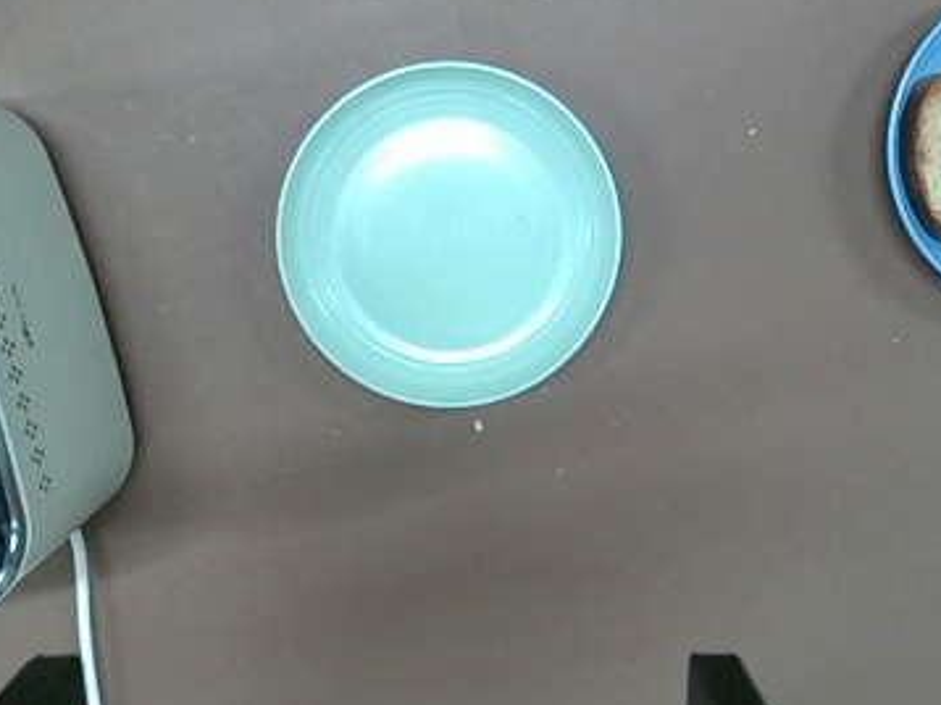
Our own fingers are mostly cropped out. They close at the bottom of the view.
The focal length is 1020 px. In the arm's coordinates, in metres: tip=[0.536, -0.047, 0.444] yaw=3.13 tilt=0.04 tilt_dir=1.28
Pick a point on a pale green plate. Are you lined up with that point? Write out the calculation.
Pale green plate: at (448, 232)
Where the gripper would land: (447, 297)
Offset right in the image: about 0.001 m
Offset up in the image: about 0.038 m
Image right, in the arm's axes = (cos(yaw), sin(yaw)) = (cos(3.13), sin(3.13)) = (-1.000, 0.012)
Image up, in the arm's axes = (-sin(yaw), cos(yaw)) = (-0.012, -1.000)
Move = offset right * image right + offset up * image up = 0.001 * (-1.000, 0.012) + 0.038 * (-0.012, -1.000) = (-0.001, -0.038) m
Target = tip + move = (0.536, -0.047) + (-0.001, -0.038) = (0.535, -0.085) m
Distance to move = sqrt((-0.001)^2 + (-0.038)^2) = 0.038 m
Lined up (within 0.02 m)? 0.038 >= 0.02, so no
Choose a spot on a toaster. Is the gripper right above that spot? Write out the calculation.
Toaster: at (27, 330)
Where the gripper would land: (447, 297)
Offset right in the image: about -0.201 m
Offset up in the image: about 0.004 m
Image right, in the arm's axes = (cos(yaw), sin(yaw)) = (cos(3.13), sin(3.13)) = (-1.000, 0.012)
Image up, in the arm's axes = (-sin(yaw), cos(yaw)) = (-0.012, -1.000)
Move = offset right * image right + offset up * image up = -0.201 * (-1.000, 0.012) + 0.004 * (-0.012, -1.000) = (0.201, -0.006) m
Target = tip + move = (0.536, -0.047) + (0.201, -0.006) = (0.737, -0.053) m
Distance to move = sqrt(0.201^2 + (-0.006)^2) = 0.201 m
Lined up (within 0.02 m)? 0.201 >= 0.02, so no
